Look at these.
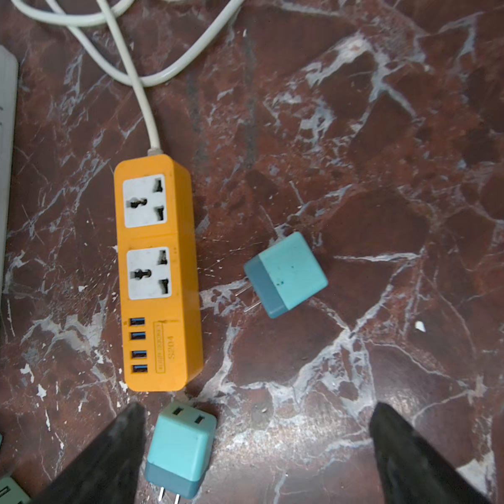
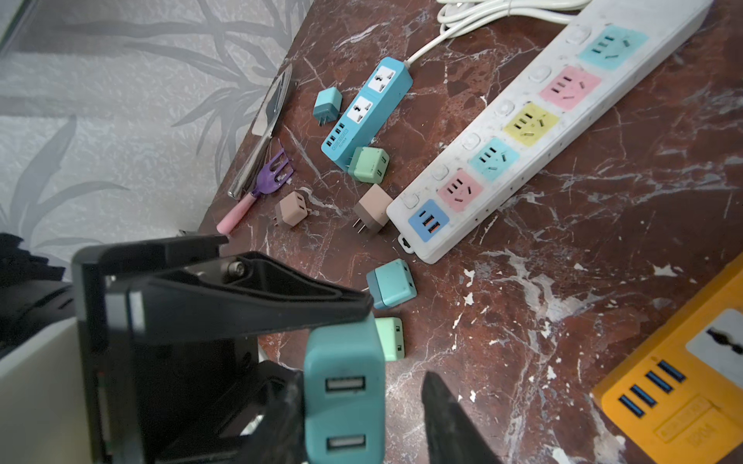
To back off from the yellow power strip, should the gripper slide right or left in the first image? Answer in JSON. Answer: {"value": "right"}
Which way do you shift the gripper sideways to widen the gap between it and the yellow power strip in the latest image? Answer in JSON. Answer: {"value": "left"}
